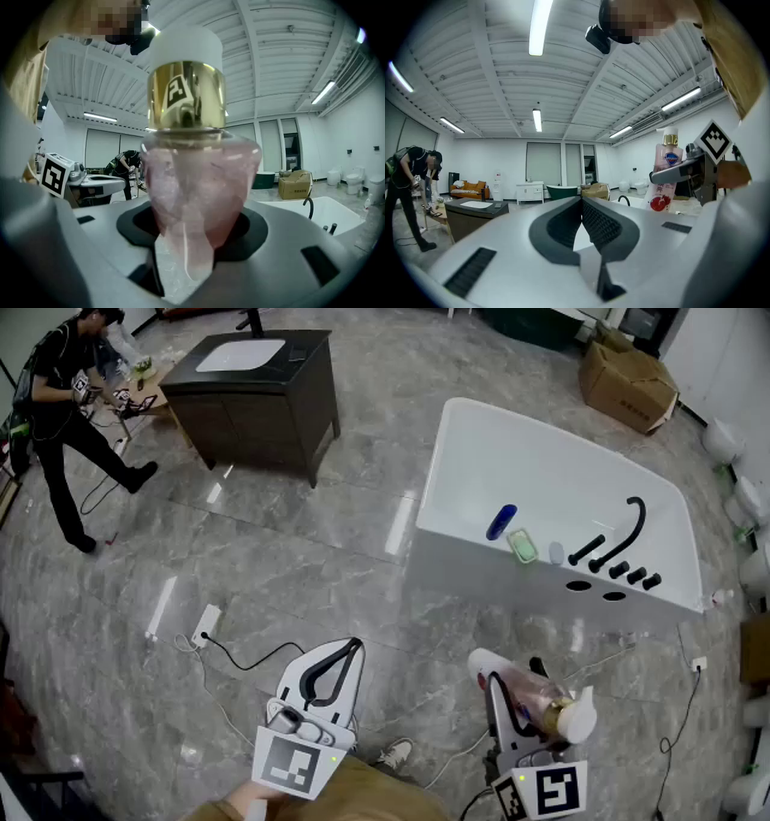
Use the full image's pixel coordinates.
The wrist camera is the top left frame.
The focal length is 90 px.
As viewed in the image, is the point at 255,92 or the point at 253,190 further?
the point at 253,190

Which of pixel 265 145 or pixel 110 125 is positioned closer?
pixel 265 145

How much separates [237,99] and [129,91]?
3.035m

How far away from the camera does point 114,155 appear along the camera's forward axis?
398.0 centimetres

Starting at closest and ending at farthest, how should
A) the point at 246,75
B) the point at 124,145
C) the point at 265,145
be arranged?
the point at 246,75, the point at 265,145, the point at 124,145

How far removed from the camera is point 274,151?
110.62 inches

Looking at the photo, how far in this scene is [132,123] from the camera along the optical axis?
389.1 centimetres

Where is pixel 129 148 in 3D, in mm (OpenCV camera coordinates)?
(-3692, -122, 4652)

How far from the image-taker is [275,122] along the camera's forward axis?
9.156ft

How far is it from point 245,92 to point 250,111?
4.368 feet

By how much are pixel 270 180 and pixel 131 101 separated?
5.050 meters

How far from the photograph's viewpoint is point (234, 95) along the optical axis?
7.242 feet

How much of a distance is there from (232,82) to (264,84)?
0.833 metres

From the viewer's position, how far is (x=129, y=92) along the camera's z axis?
1844 mm

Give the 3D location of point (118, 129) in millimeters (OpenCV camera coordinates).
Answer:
(-3997, -1140, 3968)

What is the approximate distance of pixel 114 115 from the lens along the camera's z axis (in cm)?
271.8

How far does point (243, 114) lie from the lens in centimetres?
328.9
